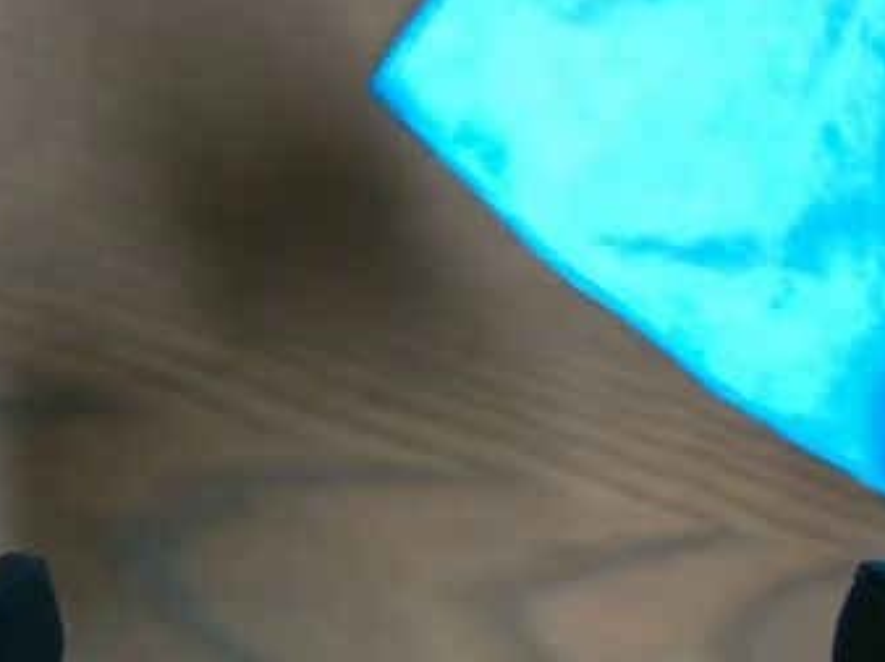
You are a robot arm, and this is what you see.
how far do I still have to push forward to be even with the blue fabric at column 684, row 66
roughly 285 mm
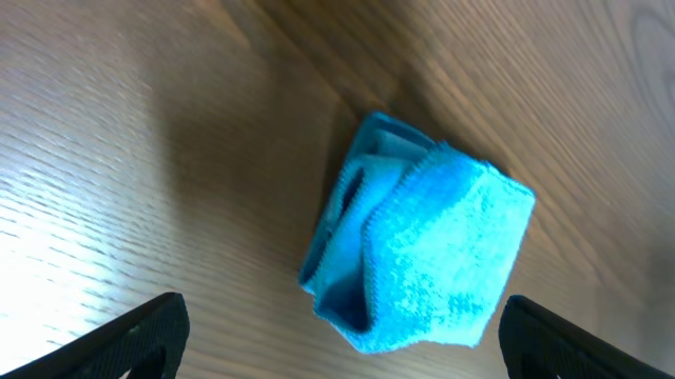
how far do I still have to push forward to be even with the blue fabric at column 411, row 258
roughly 89 mm
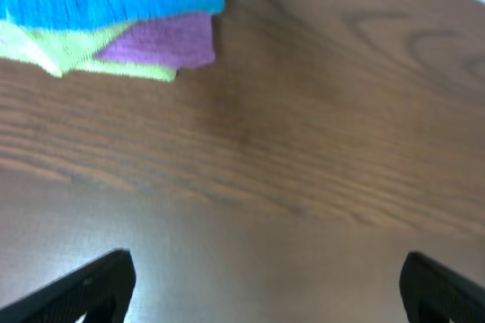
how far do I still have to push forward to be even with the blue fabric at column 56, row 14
roughly 128 mm
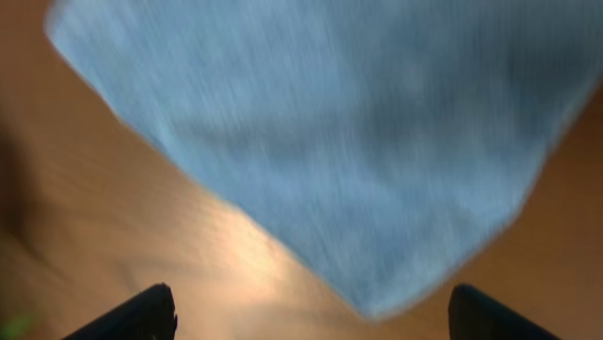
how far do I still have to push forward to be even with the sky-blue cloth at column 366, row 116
roughly 128 mm
